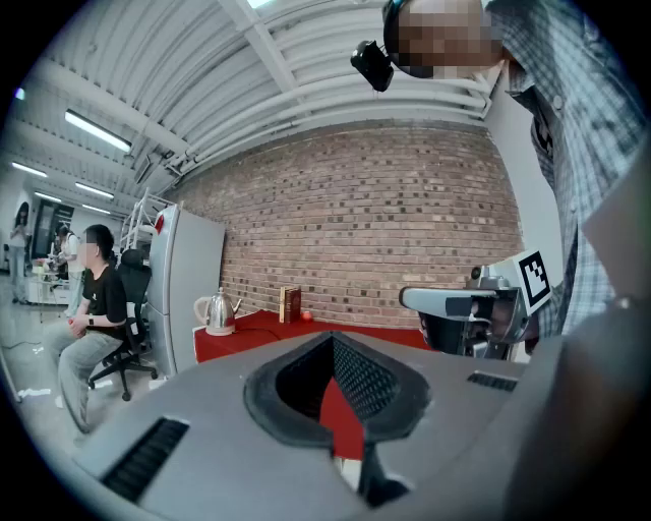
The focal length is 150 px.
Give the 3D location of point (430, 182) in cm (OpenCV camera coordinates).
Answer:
(76.5, -56.4, 94.5)

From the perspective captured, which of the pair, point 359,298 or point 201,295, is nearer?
point 359,298

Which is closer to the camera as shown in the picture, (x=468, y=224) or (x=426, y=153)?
(x=468, y=224)

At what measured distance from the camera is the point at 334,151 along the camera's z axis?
119.3 centimetres

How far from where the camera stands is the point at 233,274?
1.342 m

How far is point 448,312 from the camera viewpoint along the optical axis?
0.430 ft

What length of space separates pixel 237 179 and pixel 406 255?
1.865 m

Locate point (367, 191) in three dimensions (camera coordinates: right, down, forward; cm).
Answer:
(30.1, -49.9, 107.2)

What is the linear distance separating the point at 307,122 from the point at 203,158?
1.463 meters

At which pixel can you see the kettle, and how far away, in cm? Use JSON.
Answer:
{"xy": [218, 310], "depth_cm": 66.4}

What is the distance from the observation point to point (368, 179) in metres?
1.079

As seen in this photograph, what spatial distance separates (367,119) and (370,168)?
62.3 centimetres

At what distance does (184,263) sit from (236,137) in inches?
55.45

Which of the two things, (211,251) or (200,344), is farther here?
(211,251)

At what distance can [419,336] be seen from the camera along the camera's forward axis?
76.4 cm

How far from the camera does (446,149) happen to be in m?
0.923

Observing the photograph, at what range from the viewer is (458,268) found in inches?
33.15

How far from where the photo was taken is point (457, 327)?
151 mm
